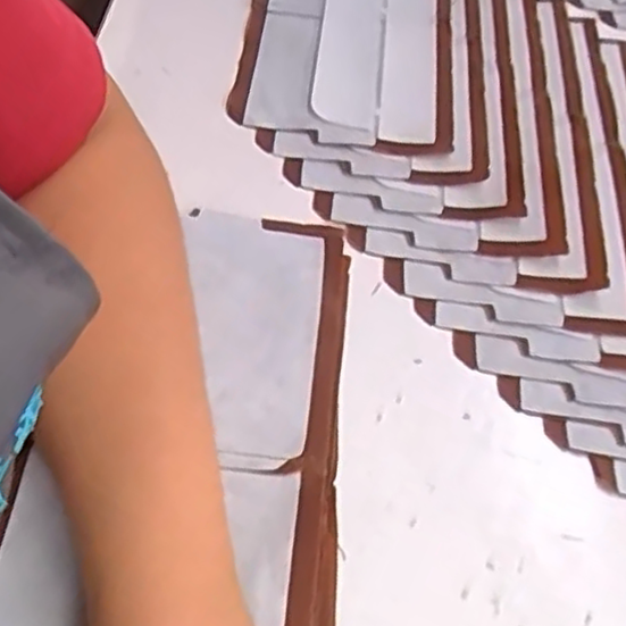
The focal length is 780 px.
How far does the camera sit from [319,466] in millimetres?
312

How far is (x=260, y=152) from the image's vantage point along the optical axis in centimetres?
42.4

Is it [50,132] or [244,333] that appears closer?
[50,132]

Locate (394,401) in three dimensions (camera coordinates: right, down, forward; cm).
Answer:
(3.6, 3.8, 34.9)

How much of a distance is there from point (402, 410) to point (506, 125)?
0.605ft

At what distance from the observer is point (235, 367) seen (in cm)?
33.5

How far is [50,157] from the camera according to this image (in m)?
0.291

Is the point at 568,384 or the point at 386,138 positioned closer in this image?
the point at 568,384

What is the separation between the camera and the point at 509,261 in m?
0.390

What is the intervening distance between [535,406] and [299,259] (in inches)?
4.96

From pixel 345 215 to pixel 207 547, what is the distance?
19.7 cm

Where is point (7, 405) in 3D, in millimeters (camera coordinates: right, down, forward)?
(-82, 25, 209)

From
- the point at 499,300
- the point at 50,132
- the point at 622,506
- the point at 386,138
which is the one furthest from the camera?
the point at 386,138

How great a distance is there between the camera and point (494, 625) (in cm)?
30.1

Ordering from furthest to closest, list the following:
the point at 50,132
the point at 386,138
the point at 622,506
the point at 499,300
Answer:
the point at 386,138
the point at 499,300
the point at 622,506
the point at 50,132

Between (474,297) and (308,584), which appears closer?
(308,584)

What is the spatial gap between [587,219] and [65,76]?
261 mm

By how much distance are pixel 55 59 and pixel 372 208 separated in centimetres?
18.2

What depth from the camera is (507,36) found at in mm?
503

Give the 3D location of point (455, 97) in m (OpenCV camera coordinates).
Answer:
(0.082, -0.125, 0.447)

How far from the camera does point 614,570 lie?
1.039 ft

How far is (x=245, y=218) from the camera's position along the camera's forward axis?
1.281 ft
